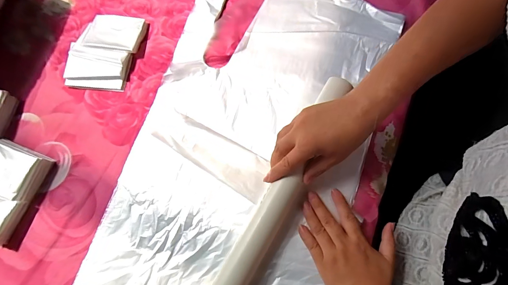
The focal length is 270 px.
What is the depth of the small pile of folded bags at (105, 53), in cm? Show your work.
Endpoints: (64, 84), (145, 20)
Real size ≈ 15.4 cm
Size in pixels = √((145 - 64)² + (84 - 20)²) = 103 px
Distance = focal length × real size / size in pixels = 270 × 15.4 / 103 = 40.4 cm
